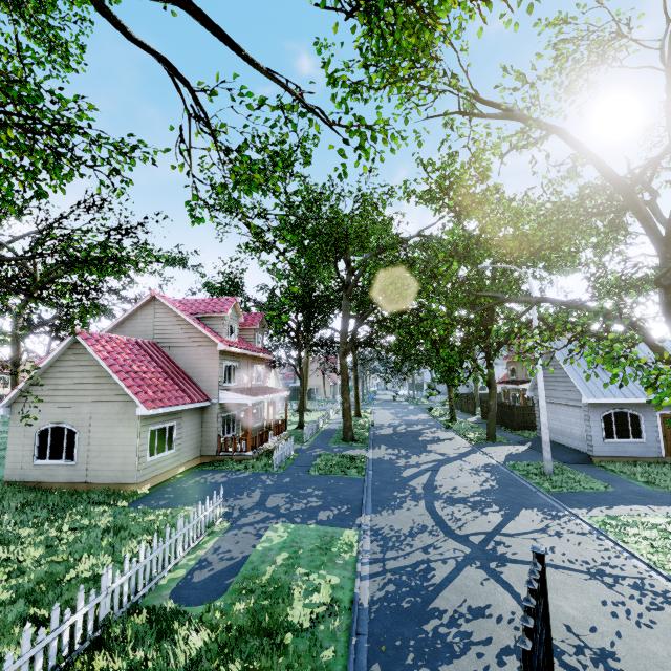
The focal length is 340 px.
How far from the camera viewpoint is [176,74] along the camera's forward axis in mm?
4996

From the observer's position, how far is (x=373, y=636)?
6.11 m

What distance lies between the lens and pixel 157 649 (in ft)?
18.5

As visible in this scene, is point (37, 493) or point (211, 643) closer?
point (211, 643)

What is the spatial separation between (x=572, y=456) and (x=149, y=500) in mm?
20105

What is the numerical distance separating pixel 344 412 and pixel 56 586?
1866cm

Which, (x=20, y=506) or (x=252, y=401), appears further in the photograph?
(x=252, y=401)

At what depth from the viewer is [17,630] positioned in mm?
5777

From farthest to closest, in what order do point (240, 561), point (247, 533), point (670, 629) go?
point (247, 533) > point (240, 561) > point (670, 629)

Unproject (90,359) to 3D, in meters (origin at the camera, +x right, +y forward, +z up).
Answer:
(-10.42, 14.27, -1.00)

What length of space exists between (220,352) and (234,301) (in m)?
3.37

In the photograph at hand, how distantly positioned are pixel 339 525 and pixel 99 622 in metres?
6.39

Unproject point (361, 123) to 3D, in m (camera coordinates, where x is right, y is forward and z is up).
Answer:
(0.48, 6.33, 4.01)

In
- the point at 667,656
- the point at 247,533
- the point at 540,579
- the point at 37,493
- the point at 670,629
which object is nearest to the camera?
the point at 540,579

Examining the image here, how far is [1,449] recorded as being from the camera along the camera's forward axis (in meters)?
22.3

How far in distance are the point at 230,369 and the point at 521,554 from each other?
16.5 metres

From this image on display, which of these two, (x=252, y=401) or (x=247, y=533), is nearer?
(x=247, y=533)

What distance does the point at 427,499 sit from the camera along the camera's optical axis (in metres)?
12.8

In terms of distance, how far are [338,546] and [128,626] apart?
501 centimetres

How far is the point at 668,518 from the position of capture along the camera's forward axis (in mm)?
10555

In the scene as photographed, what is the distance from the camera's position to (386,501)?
41.7ft

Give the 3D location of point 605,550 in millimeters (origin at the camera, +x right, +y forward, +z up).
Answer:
(7192, 8938, -5740)

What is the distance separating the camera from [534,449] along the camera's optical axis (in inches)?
813
